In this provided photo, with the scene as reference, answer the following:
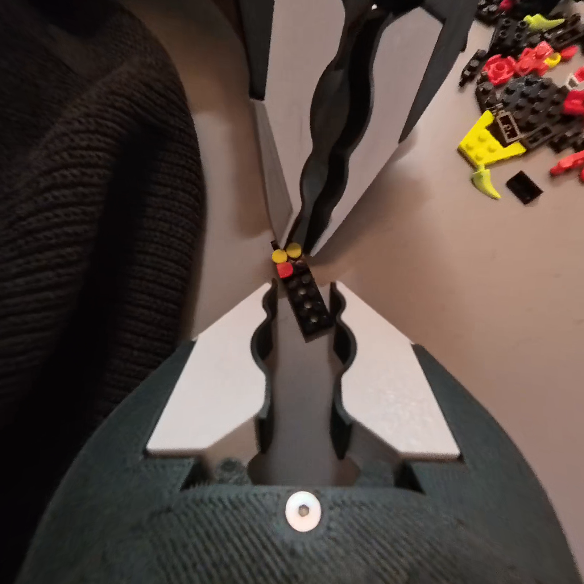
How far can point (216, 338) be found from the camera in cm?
9.5

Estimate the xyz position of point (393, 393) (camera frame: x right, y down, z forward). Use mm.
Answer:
(27, 27, 74)

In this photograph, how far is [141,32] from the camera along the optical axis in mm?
176

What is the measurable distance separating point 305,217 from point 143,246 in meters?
0.085

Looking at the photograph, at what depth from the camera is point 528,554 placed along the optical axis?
0.044 metres

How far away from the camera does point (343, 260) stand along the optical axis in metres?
0.159

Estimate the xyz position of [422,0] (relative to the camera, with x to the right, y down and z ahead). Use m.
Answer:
(0.047, -0.104, 0.110)

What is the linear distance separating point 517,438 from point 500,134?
0.155 m

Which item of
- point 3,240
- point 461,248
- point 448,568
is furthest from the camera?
point 461,248

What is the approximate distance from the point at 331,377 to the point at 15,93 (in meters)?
0.179

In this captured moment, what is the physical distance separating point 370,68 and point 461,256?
9.5 cm

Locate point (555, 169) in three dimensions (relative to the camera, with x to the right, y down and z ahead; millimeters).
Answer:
(136, -62, 149)

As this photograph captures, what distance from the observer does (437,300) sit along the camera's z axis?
14.7cm

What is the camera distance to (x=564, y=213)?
0.482 ft

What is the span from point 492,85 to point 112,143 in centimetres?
19.7

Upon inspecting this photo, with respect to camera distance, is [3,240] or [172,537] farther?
[3,240]

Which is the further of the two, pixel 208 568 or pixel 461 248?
pixel 461 248

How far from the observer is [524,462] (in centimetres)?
5.7

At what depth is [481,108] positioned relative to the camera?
0.545ft

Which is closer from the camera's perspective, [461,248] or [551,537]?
[551,537]

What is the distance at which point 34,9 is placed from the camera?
0.152m

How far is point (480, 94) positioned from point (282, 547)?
0.220 metres

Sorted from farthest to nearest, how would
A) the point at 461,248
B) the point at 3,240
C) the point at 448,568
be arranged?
the point at 461,248 > the point at 3,240 > the point at 448,568
